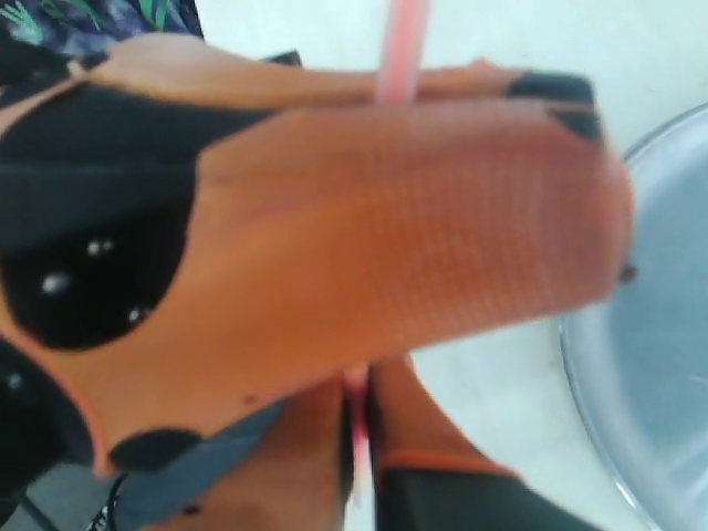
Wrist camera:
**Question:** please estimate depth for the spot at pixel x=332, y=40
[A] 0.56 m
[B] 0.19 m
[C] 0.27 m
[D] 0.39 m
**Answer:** D

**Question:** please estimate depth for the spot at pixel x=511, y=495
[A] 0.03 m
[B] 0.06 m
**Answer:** B

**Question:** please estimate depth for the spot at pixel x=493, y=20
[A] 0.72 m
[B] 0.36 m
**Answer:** B

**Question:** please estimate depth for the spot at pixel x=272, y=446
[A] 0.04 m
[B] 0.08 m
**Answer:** B

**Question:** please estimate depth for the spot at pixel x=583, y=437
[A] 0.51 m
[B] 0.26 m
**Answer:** B

